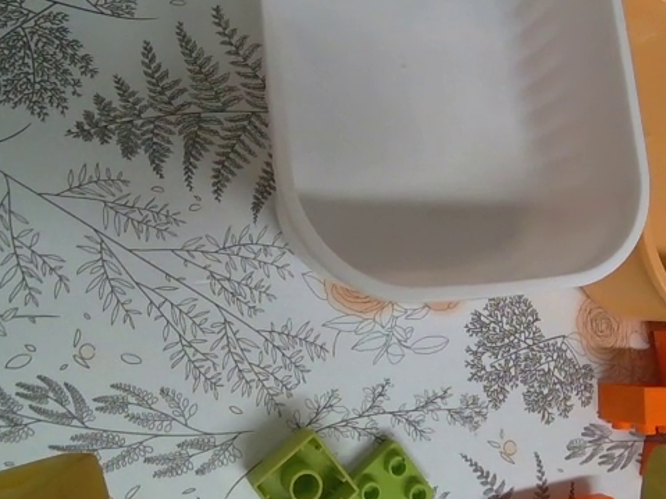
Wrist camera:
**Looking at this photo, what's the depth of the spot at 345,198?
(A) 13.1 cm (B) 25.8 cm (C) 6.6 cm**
B

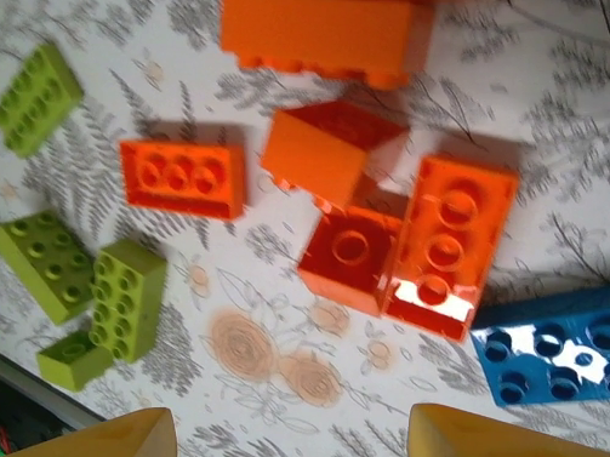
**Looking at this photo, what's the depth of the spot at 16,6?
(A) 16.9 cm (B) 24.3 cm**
B

